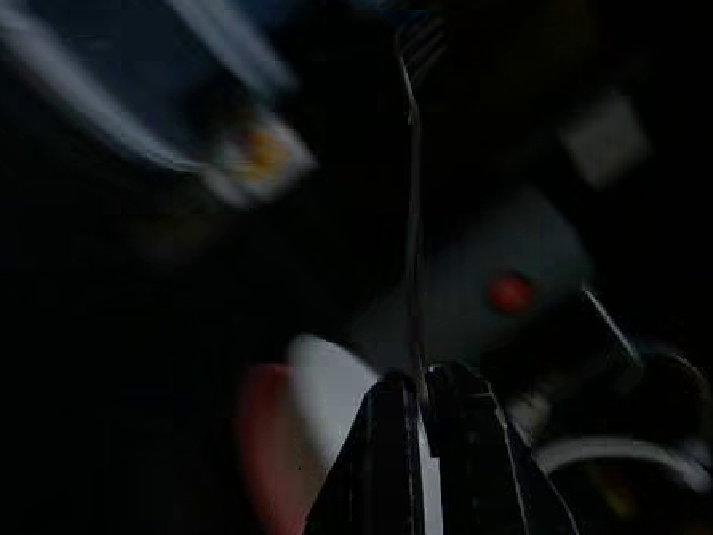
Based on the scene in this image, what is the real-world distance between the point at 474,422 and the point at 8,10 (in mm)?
392

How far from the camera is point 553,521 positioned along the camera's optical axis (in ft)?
0.241

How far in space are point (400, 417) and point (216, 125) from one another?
0.520 m

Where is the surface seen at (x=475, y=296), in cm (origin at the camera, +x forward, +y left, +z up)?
(62.7, -11.6, -2.8)

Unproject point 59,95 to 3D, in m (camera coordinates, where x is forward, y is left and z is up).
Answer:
(0.400, 0.178, 0.104)

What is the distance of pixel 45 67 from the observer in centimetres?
39.0

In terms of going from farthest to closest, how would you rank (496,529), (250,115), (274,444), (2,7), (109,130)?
(250,115)
(109,130)
(2,7)
(274,444)
(496,529)

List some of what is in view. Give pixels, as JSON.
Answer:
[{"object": "fork", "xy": [413, 178]}]

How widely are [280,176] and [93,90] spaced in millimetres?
197

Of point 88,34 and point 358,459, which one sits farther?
point 88,34

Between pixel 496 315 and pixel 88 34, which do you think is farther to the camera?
pixel 496 315

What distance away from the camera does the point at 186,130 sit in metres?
0.540

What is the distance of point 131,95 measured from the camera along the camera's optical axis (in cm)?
46.9

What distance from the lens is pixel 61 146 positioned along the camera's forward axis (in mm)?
379

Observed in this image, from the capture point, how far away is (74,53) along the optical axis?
0.417 meters

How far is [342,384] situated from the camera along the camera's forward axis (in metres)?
0.335

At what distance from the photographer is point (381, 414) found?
0.092 meters

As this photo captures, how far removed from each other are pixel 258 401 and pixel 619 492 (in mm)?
812
